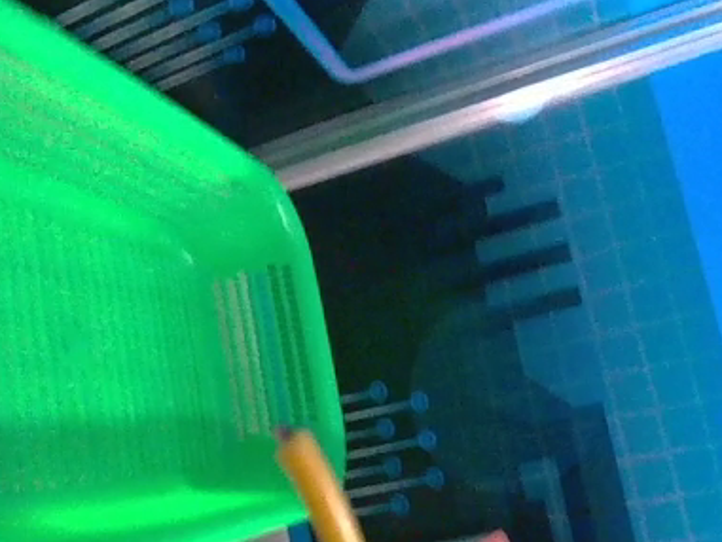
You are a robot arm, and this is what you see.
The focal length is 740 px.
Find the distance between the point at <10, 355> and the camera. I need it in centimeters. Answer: 41.6 centimeters
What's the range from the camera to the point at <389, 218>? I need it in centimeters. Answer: 75.2 centimeters
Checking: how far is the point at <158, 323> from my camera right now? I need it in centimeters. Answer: 55.3 centimeters
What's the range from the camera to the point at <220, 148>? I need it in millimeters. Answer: 519 millimeters
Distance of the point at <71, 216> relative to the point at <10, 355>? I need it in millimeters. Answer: 114 millimeters
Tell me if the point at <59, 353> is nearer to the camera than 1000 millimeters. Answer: yep
